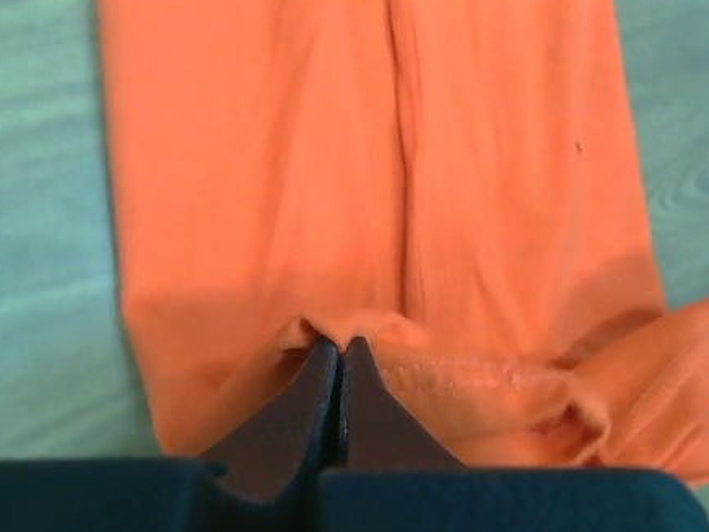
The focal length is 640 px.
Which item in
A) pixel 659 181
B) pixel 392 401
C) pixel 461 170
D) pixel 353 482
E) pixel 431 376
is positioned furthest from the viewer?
pixel 659 181

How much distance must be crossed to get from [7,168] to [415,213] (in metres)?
0.123

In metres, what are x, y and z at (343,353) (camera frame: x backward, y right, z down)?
(-0.133, -0.002, 0.018)

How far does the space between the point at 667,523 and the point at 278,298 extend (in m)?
0.169

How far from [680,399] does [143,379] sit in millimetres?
174

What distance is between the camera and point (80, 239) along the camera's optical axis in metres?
0.174

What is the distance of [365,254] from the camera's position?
211mm

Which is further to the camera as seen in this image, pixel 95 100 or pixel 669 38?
pixel 669 38

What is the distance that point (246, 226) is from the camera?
0.637ft

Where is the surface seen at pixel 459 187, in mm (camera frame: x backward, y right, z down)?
(-232, 38, -28)

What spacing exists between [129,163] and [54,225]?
0.085ft

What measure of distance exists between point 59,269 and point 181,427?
5.3 cm

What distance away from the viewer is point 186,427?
17.4cm

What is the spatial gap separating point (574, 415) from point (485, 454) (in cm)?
3.8

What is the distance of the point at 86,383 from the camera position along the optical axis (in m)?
0.170

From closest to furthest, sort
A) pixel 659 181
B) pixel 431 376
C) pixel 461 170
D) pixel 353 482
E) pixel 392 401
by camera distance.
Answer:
pixel 353 482 < pixel 392 401 < pixel 431 376 < pixel 461 170 < pixel 659 181

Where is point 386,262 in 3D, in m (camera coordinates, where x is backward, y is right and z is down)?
(-0.216, 0.011, -0.001)

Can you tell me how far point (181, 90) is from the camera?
189 millimetres

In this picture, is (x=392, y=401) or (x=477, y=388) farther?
(x=477, y=388)

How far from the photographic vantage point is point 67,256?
0.564 feet

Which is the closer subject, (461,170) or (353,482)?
(353,482)

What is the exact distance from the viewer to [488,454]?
0.199 metres

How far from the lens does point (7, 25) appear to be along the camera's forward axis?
0.173 meters
